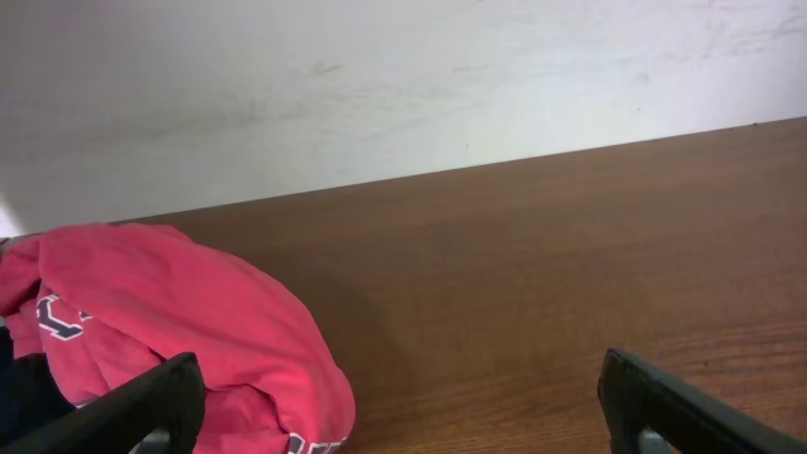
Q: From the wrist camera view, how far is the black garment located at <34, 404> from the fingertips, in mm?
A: Approx. 279 mm.
